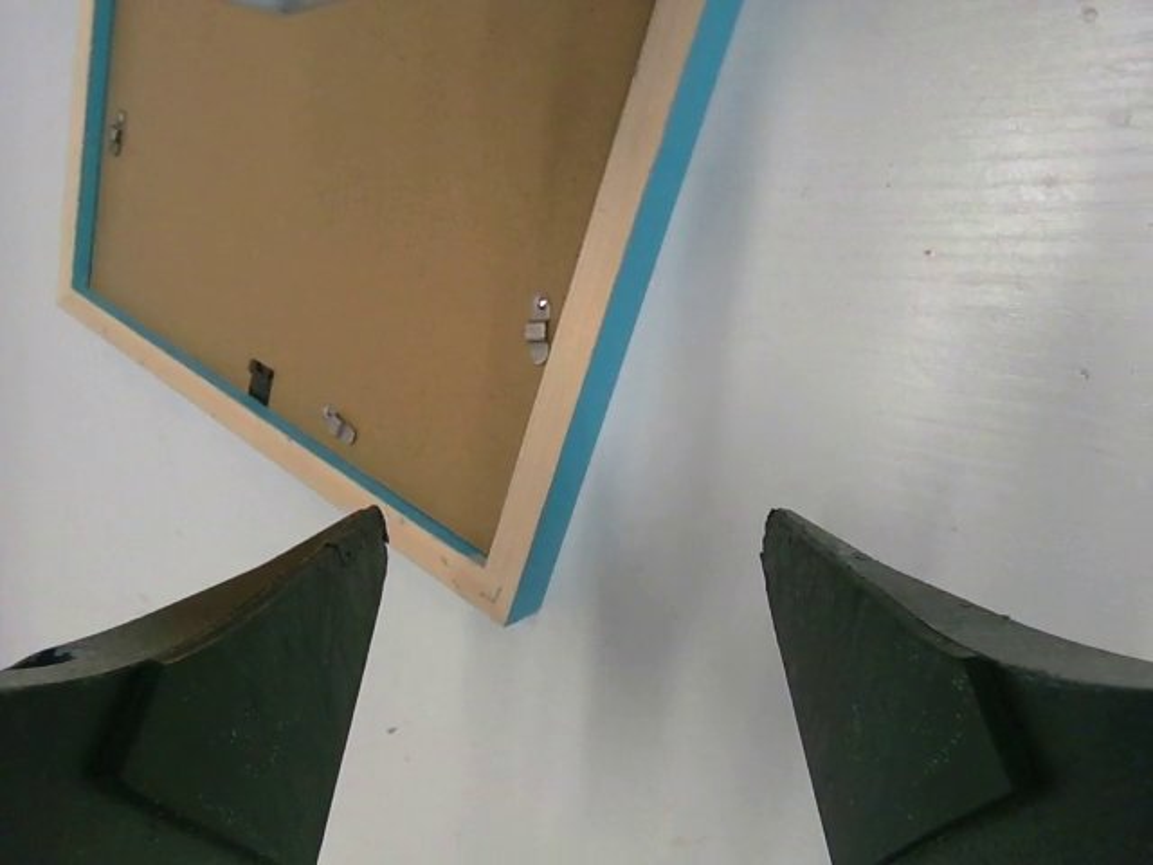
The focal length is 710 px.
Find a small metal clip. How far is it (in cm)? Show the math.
Position in the image: (543, 310)
Endpoints: (535, 364), (539, 296)
Size in the image = √((539 - 535)² + (364 - 296)²) = 68 px
Physical size ≈ 2.2 cm
Depth = focal length · physical size / size in the image = 710 · 2.2 / 68 = 23.0 cm
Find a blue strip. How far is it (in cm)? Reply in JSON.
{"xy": [573, 449], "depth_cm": 22.1}
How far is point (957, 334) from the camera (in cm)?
17.0
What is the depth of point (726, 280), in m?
0.199
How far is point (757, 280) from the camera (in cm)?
19.4
